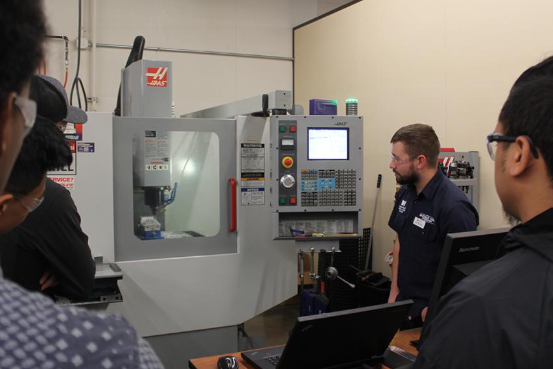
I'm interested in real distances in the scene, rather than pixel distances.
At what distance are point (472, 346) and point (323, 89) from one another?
4.20 m

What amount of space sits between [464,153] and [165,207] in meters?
1.90

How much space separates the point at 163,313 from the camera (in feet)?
8.83

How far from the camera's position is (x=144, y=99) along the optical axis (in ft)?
8.97

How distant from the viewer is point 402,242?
8.61 feet

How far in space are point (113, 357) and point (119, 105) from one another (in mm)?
2833

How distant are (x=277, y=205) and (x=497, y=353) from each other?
2.09m

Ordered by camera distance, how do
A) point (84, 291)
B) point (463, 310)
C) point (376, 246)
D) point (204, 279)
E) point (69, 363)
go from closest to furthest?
point (69, 363)
point (463, 310)
point (84, 291)
point (204, 279)
point (376, 246)

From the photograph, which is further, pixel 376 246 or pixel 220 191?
pixel 376 246

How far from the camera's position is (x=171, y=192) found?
282cm

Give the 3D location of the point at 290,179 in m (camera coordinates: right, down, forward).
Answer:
(0.08, -0.03, 2.86)

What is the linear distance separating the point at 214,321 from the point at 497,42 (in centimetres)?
243

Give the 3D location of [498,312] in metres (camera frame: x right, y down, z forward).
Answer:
(0.36, 0.21, 0.81)

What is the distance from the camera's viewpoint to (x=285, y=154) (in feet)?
9.37

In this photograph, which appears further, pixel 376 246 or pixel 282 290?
pixel 376 246

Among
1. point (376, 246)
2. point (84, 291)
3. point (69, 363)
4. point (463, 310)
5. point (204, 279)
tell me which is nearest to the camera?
point (69, 363)

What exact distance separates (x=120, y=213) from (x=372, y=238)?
93.5 inches

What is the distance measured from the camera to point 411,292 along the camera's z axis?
2.48 meters

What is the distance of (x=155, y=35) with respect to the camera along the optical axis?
15.1 feet

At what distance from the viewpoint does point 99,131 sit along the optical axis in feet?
8.34

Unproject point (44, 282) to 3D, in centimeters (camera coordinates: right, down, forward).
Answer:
(-78, 33, 164)

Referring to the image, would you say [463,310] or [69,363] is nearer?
[69,363]

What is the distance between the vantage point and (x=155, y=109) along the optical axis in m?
2.76
